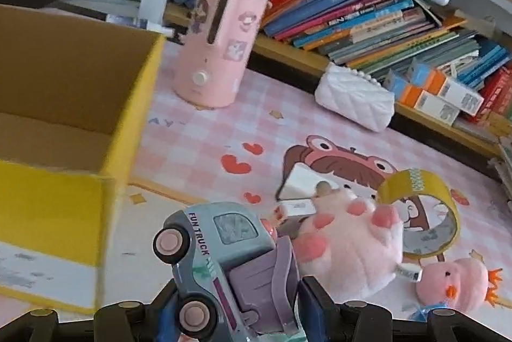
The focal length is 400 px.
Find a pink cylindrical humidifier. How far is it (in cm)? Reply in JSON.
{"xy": [231, 2], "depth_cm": 41.7}
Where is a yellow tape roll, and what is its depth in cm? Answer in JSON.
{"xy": [407, 183], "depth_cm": 37.0}
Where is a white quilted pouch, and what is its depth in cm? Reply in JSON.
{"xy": [350, 93], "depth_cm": 58.3}
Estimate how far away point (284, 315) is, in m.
0.121
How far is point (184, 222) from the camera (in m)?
0.136
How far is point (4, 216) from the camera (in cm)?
18.1
